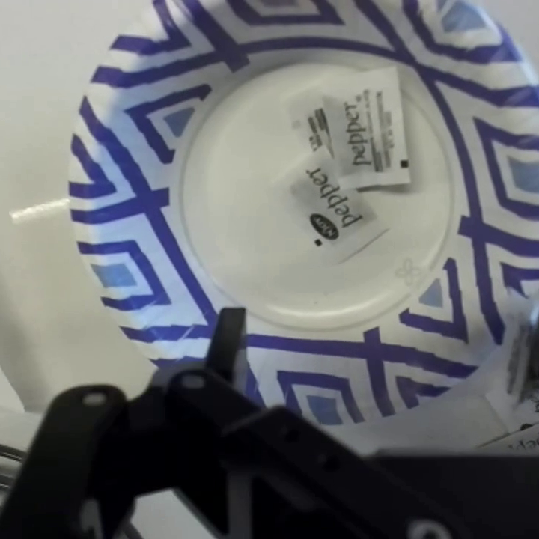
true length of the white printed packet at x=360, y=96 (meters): 0.04
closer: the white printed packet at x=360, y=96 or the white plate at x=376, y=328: white printed packet
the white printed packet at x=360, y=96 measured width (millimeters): 24
